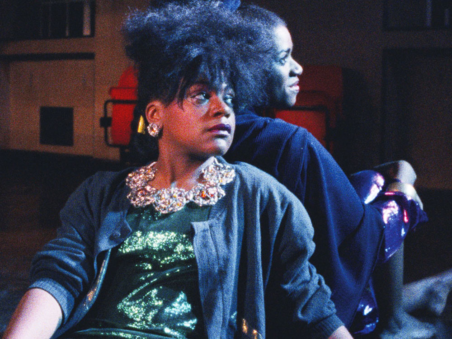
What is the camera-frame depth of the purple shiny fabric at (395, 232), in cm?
325.7
